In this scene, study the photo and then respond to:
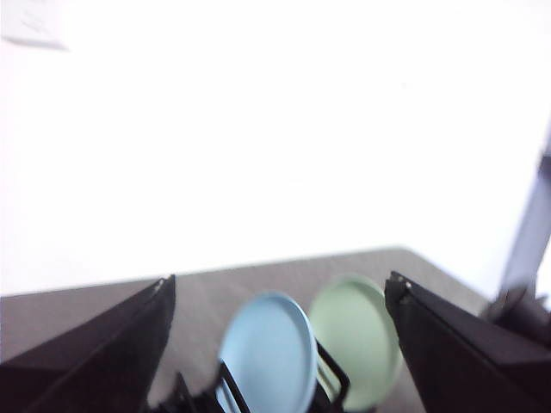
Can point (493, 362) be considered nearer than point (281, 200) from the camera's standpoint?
Yes

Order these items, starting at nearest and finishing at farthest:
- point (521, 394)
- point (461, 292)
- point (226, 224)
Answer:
point (521, 394), point (226, 224), point (461, 292)

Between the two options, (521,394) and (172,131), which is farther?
(172,131)

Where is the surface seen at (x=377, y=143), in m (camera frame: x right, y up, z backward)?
(0.258, 0.173, -1.056)

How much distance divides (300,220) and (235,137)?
0.300 metres

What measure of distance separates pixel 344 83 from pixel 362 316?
56.2cm

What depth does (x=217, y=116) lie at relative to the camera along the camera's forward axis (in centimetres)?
83.4

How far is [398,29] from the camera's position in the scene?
95.7cm

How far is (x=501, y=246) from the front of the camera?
60.35 inches

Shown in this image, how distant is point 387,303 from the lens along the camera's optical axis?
13.2cm

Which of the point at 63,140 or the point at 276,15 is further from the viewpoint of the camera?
the point at 276,15

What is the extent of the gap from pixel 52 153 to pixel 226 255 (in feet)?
1.451

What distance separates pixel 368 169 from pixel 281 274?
1.226 feet

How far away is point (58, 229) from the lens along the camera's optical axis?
2.535ft

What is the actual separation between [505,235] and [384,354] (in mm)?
1165

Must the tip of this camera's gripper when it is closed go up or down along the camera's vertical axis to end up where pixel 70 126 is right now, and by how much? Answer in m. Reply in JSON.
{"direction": "up", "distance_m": 0.175}

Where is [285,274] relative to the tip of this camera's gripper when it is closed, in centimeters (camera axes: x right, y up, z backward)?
(0.9, -14.3, -85.7)

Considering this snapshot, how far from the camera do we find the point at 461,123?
3.827ft

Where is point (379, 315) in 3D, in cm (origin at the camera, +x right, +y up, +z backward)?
(15.5, -17.4, -62.7)

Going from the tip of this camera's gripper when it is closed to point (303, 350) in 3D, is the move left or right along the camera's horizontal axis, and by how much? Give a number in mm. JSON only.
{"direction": "right", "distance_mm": 29}

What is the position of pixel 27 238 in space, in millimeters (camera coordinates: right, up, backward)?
(-487, -61, -753)

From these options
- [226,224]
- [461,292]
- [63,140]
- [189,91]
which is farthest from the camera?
[461,292]

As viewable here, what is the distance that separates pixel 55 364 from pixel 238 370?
574mm

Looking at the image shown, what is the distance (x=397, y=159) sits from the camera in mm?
1107

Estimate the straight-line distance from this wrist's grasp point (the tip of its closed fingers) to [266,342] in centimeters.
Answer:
49.3

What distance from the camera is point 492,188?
1360 mm

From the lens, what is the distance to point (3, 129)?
670 mm
